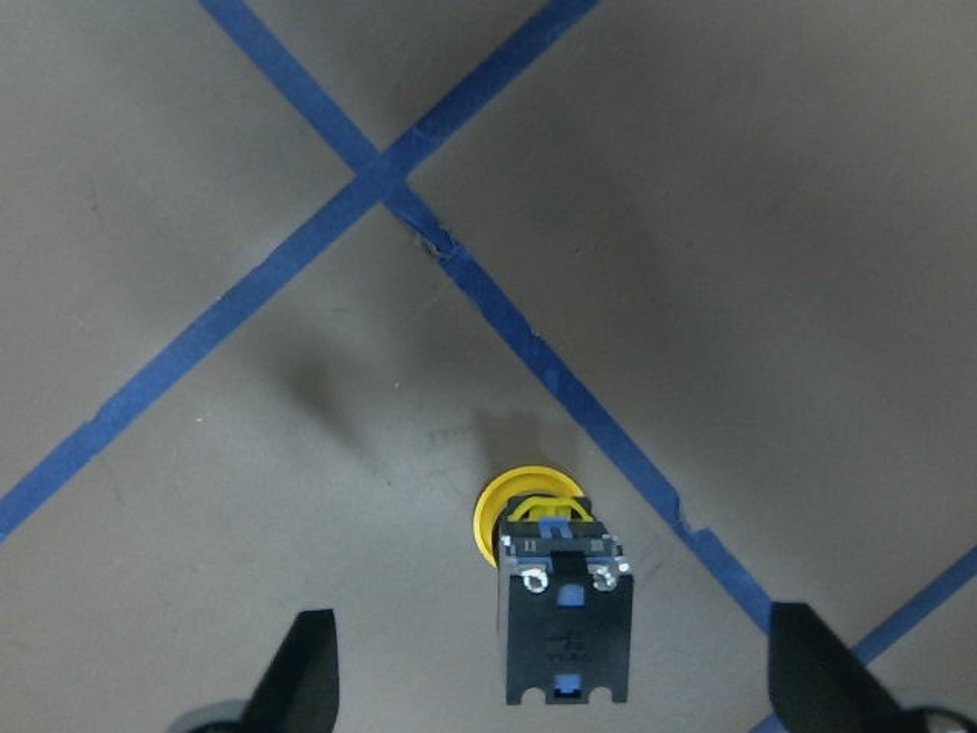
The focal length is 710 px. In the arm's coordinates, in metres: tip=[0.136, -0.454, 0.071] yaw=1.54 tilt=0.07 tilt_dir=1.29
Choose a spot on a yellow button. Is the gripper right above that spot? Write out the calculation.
Yellow button: pixel (561, 610)
Where the gripper would land: (545, 615)
Offset right in the image ≈ 0.003 m
Offset up in the image ≈ 0.002 m
Image right, in the arm's axes = (cos(yaw), sin(yaw)) = (cos(1.54), sin(1.54)) = (0.031, 1.000)
Image up, in the arm's axes = (-sin(yaw), cos(yaw)) = (-1.000, 0.031)
Move = offset right × image right + offset up × image up = 0.003 × (0.031, 1.000) + 0.002 × (-1.000, 0.031) = (-0.002, 0.003) m
Goal = tip + move = (0.136, -0.454) + (-0.002, 0.003) = (0.134, -0.451) m
Distance to move = √((-0.002)² + 0.003²) = 0.004 m
Lined up (within 0.02 m)? 0.004 < 0.02, so yes
